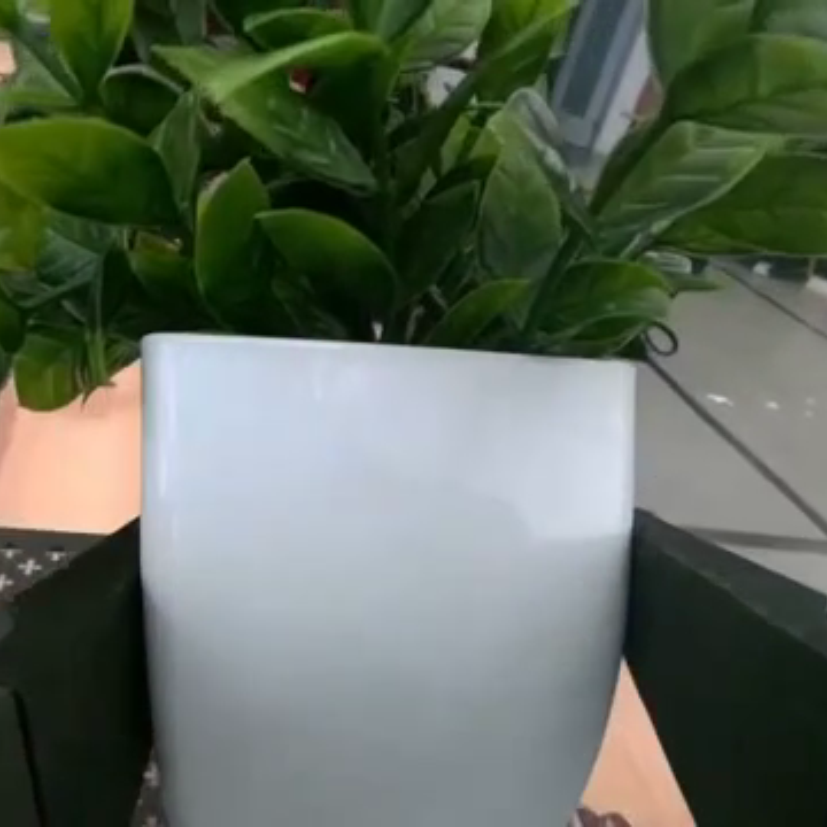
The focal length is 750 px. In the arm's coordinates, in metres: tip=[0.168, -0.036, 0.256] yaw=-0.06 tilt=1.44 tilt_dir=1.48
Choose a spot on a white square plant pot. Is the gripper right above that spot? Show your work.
White square plant pot: pixel (389, 563)
Where the gripper would land: (400, 551)
Offset right in the image ~ -0.007 m
Offset up in the image ~ -0.026 m
Image right, in the arm's axes = (cos(yaw), sin(yaw)) = (cos(-0.06), sin(-0.06)) = (0.998, -0.060)
Image up, in the arm's axes = (-sin(yaw), cos(yaw)) = (0.060, 0.998)
Move = offset right * image right + offset up * image up = -0.007 * (0.998, -0.060) + (-0.026) * (0.060, 0.998) = (-0.009, -0.026) m
Target = tip + move = (0.168, -0.036) + (-0.009, -0.026) = (0.159, -0.062) m
Length of the move = sqrt((-0.009)**2 + (-0.026)**2) = 0.028 m
Lined up (within 0.02 m)? 0.028 >= 0.02, so no
